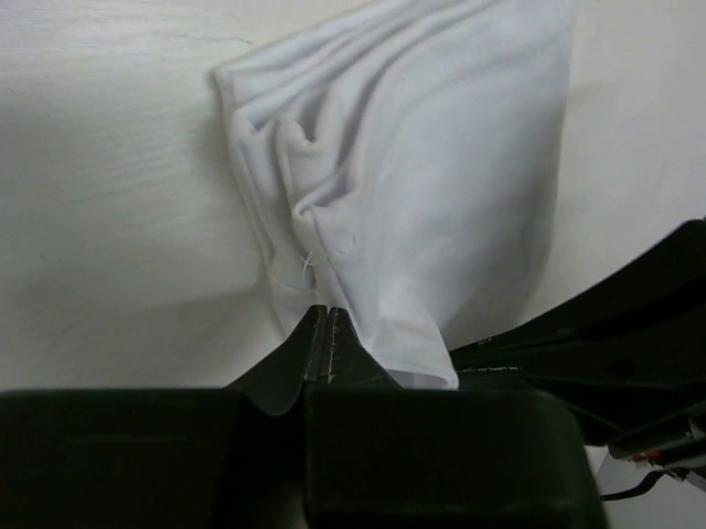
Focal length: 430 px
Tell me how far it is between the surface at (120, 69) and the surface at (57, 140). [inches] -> 1.0 in
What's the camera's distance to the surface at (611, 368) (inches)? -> 6.3 in
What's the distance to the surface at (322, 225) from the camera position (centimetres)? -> 14.6 cm
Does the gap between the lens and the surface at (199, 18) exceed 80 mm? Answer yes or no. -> Yes
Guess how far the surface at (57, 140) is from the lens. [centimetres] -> 11.2 cm
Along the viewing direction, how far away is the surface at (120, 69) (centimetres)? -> 11.4 cm
